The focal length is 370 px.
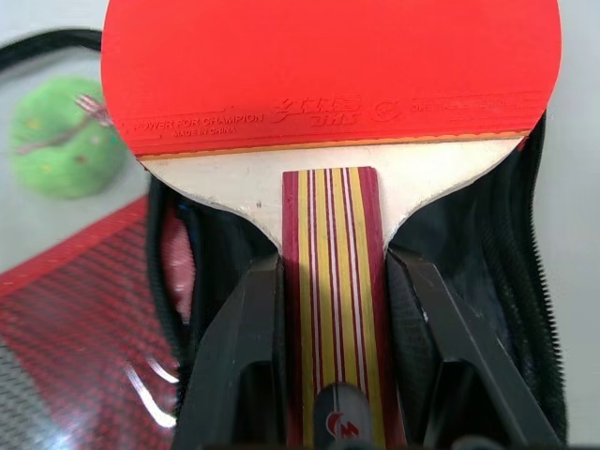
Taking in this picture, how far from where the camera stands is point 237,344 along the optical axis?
62mm

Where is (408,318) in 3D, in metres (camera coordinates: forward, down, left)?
(0.070, 0.018, -0.021)

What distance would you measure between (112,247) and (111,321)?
1.38 inches

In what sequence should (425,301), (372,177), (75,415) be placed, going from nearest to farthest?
(425,301)
(372,177)
(75,415)

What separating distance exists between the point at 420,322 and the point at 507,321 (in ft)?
0.30

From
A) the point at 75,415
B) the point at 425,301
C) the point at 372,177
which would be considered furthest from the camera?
the point at 75,415

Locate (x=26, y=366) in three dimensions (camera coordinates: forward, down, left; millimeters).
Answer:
(151, 58, 111)

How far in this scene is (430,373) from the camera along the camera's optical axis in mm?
61

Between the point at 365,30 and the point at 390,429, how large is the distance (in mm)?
104

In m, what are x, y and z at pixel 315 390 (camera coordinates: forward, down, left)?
(0.075, 0.034, -0.004)

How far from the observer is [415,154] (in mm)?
104

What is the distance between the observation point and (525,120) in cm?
10.5

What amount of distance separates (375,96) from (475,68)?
0.099ft

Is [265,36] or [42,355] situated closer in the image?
[265,36]

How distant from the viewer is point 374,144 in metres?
0.10

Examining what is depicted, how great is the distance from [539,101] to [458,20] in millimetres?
33

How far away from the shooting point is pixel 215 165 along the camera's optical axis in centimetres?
10.8

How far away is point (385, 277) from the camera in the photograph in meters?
0.09

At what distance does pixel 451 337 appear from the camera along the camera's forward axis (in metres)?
0.06

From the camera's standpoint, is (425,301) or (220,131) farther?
(220,131)

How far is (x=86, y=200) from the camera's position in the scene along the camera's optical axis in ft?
0.61

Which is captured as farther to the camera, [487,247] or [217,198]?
[487,247]

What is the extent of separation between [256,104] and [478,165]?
66 millimetres
